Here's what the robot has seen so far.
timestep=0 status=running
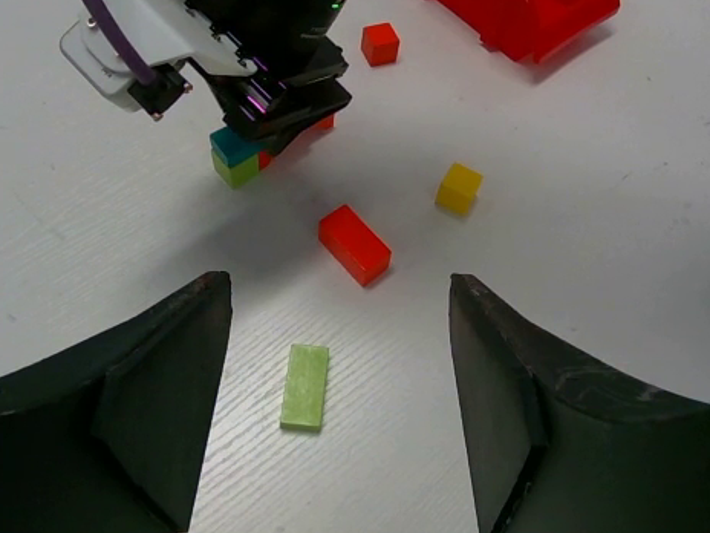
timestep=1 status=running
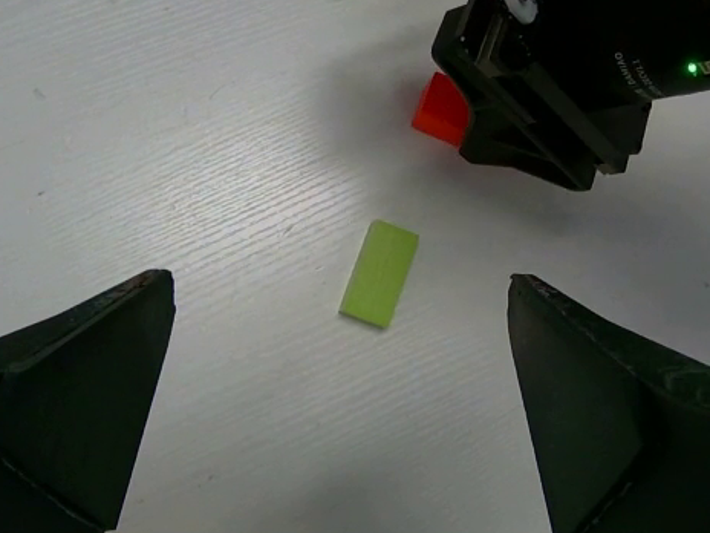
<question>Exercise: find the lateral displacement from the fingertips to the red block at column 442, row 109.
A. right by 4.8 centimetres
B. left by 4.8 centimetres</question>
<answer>A</answer>
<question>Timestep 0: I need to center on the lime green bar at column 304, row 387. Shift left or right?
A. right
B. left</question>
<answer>B</answer>
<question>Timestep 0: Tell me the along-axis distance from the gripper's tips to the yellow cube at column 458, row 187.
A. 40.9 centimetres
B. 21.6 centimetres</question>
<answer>B</answer>
